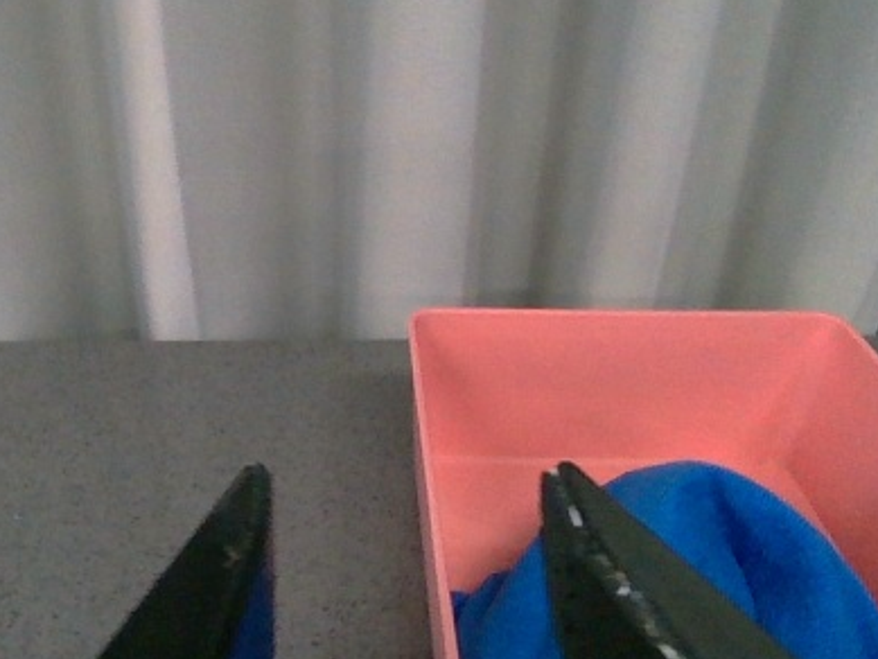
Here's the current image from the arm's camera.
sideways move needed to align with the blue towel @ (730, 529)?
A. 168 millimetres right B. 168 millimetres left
A
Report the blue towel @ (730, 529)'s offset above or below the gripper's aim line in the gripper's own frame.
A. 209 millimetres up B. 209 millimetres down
B
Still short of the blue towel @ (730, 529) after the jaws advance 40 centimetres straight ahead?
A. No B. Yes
A
